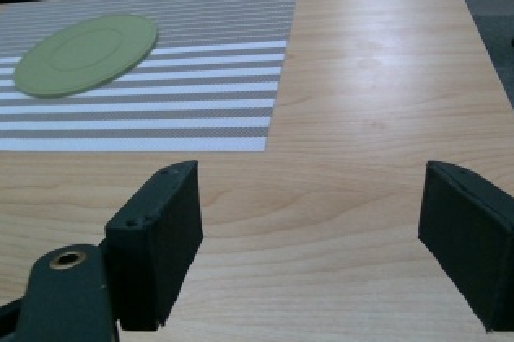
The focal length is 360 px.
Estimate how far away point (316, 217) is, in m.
0.218
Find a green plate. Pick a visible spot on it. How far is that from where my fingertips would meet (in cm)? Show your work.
Where the fingertips would meet: at (310, 183), depth ≈ 11.2 cm
Green plate: at (87, 54), depth ≈ 38.6 cm
Forward = object depth - fingertip depth = 38.6 - 11.2 = 27.4 cm
Right of the fingertips ≈ -22.3 cm
Down from the fingertips ≈ -12.5 cm
Total distance = sqrt(forward^2 + right^2 + down^2) = sqrt(27.4^2 + (-22.3)^2 + (-12.5)^2) = 37.5 cm
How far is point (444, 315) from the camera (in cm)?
17.3
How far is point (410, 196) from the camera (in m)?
0.219
